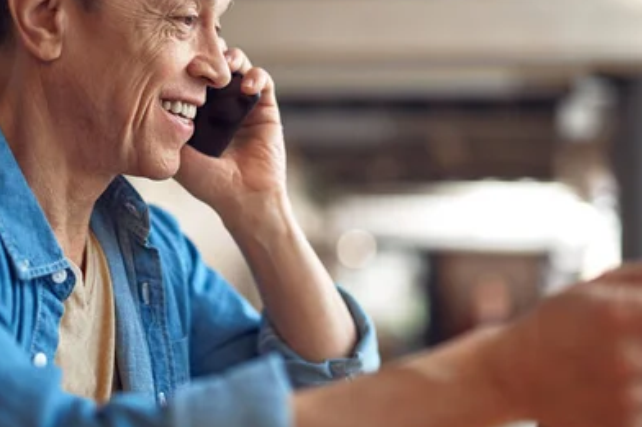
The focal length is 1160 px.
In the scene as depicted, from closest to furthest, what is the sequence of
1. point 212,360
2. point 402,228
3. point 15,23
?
point 15,23, point 212,360, point 402,228

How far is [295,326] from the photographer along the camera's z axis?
1321mm

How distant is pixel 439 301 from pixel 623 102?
10.7 m

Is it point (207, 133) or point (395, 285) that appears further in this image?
point (395, 285)

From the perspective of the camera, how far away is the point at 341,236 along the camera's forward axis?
17.0 m

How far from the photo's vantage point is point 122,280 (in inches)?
50.1

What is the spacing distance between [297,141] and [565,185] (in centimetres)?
355

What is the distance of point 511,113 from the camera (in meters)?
8.45

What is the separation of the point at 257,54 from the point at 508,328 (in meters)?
4.81

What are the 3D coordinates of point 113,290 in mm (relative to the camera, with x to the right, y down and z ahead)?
(-224, 83, 1256)

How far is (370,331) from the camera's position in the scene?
1.39 meters

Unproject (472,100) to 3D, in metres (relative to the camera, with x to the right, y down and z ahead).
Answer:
(0.91, -0.68, 6.95)

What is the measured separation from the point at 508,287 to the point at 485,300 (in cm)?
70

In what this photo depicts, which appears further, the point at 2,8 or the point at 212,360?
the point at 212,360

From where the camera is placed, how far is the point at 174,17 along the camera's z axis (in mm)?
1204

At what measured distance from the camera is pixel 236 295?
1468mm

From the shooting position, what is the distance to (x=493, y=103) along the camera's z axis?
761 centimetres

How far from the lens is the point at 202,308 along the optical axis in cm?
143

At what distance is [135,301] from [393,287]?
15.8m

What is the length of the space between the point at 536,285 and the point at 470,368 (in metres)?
16.1

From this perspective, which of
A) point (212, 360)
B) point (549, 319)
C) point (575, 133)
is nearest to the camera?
point (549, 319)

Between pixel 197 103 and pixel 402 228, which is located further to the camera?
pixel 402 228

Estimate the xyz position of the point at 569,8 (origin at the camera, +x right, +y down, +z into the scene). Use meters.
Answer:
(1.13, -0.93, 5.30)
